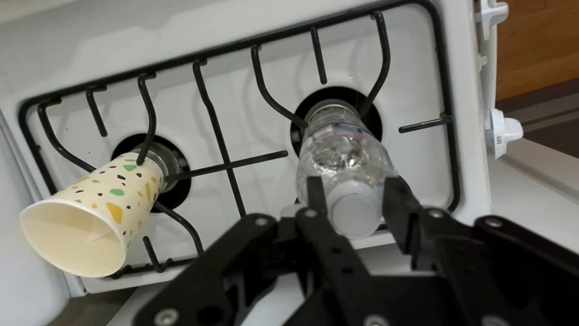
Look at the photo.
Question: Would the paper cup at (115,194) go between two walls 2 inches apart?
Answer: no

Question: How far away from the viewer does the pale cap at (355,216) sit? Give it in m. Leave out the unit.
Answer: 0.167

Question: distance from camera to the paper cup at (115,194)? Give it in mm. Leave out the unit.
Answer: 295

